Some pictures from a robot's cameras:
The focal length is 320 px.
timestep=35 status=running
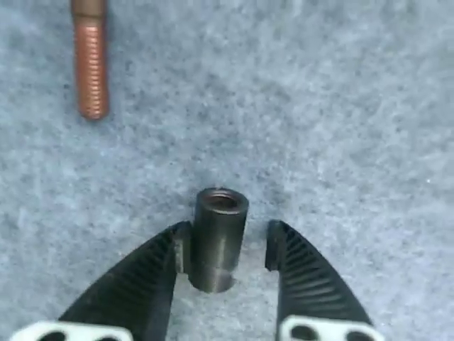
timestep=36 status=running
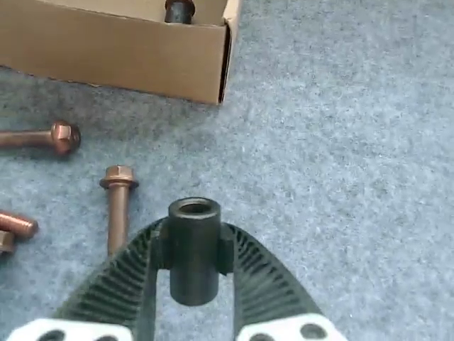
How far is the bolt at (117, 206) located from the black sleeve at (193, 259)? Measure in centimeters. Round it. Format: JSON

{"estimate_cm": 7}

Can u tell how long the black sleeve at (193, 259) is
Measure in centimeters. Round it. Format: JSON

{"estimate_cm": 4}

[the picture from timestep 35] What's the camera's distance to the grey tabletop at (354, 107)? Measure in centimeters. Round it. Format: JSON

{"estimate_cm": 10}

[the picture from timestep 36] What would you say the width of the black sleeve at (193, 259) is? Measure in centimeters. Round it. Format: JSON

{"estimate_cm": 2}

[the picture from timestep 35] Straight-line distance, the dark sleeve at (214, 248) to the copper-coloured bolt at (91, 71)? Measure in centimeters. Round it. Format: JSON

{"estimate_cm": 6}

